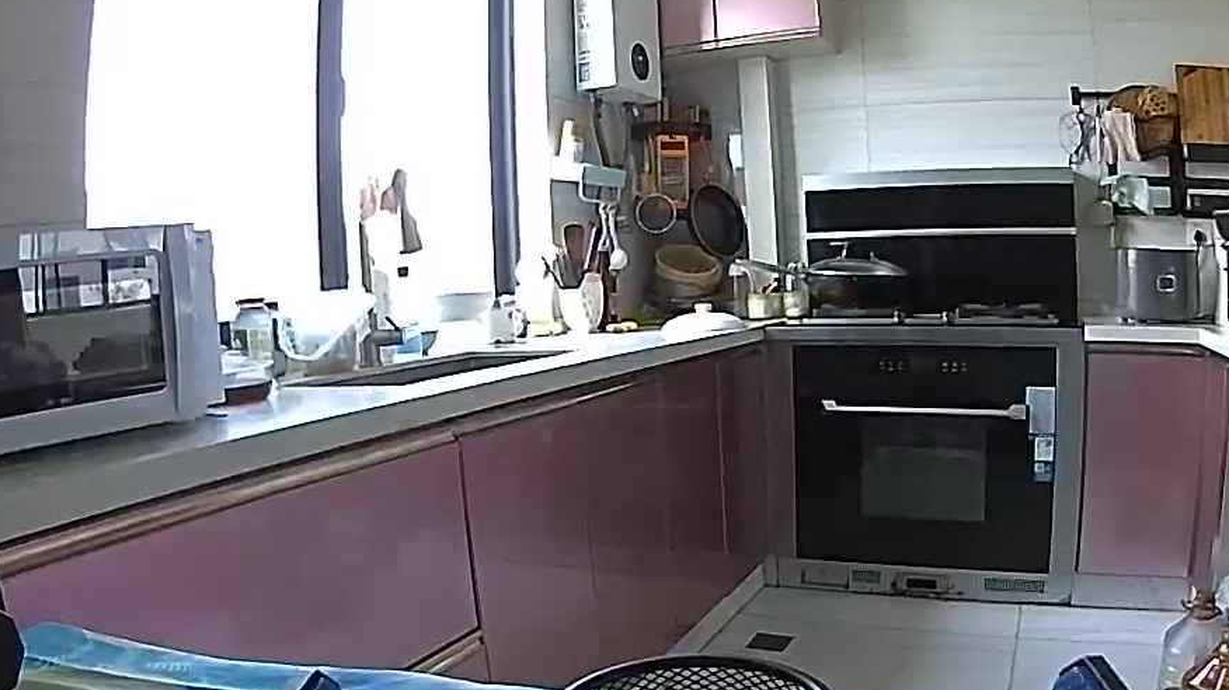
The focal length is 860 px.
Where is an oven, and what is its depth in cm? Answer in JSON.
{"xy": [935, 443], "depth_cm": 242.4}
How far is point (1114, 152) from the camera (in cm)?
251.1
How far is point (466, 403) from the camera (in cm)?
127.2
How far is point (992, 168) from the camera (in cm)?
266.6
